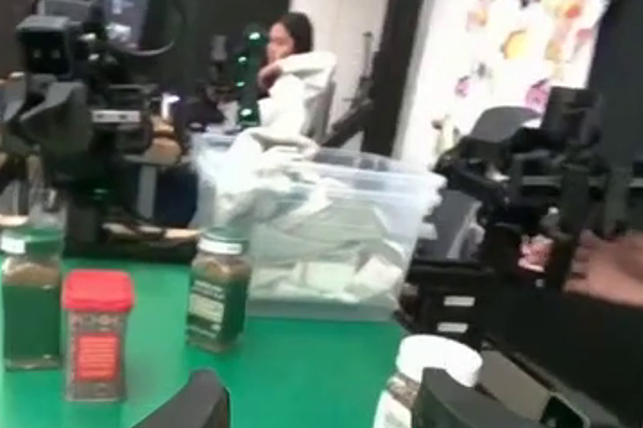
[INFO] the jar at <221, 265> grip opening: 53 mm
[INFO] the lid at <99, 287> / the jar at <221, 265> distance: 113 mm
